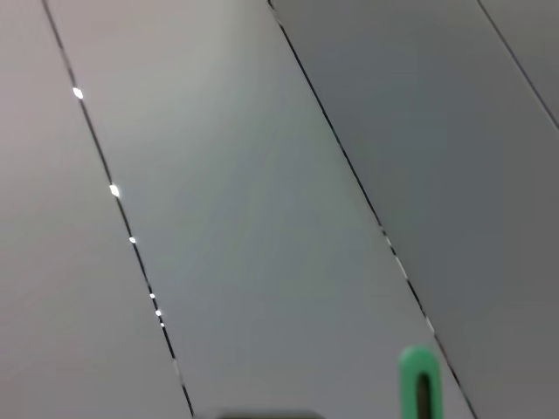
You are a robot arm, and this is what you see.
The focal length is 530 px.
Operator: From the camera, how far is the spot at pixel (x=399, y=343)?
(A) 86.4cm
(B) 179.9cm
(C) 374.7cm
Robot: (A) 86.4cm
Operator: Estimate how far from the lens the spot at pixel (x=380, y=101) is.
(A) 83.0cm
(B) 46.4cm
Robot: (A) 83.0cm
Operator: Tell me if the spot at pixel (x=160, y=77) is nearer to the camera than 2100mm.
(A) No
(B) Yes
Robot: (B) Yes
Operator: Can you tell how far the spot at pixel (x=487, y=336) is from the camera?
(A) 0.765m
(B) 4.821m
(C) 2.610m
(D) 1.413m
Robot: (A) 0.765m
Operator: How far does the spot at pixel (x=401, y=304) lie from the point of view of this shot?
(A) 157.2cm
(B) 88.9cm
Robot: (B) 88.9cm
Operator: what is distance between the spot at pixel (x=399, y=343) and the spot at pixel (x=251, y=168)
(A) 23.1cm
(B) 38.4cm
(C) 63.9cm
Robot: (B) 38.4cm
